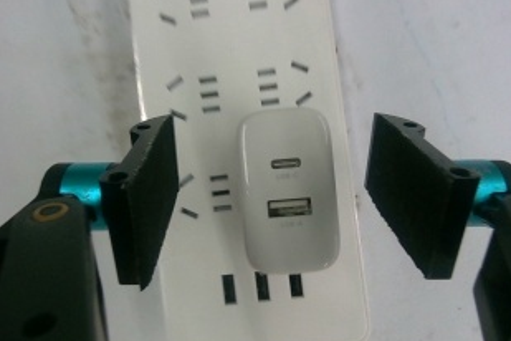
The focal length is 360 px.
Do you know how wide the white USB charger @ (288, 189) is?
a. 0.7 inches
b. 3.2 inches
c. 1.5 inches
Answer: c. 1.5 inches
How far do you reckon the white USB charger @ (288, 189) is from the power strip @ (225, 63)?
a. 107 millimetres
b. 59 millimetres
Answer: b. 59 millimetres
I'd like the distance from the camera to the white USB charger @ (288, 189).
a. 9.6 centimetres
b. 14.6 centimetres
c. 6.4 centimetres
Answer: b. 14.6 centimetres
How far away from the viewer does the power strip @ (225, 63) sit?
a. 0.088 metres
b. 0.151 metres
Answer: b. 0.151 metres
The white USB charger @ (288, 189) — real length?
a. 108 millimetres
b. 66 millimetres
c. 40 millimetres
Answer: b. 66 millimetres
